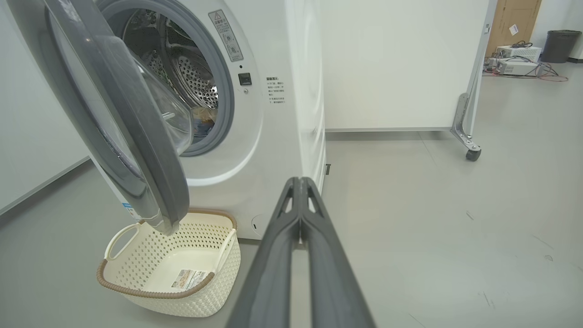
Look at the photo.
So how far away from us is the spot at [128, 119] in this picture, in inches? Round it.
Approx. 8 inches
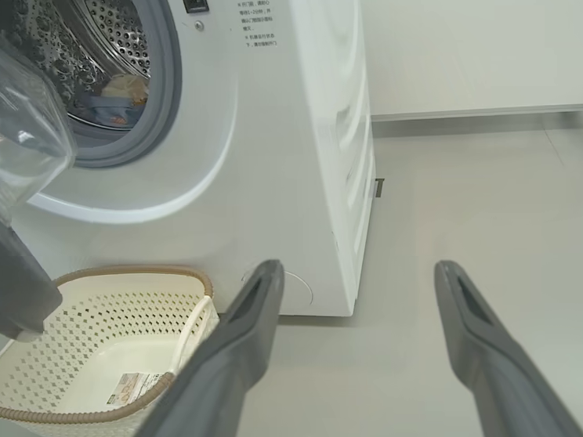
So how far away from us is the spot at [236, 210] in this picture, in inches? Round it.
Approx. 20 inches
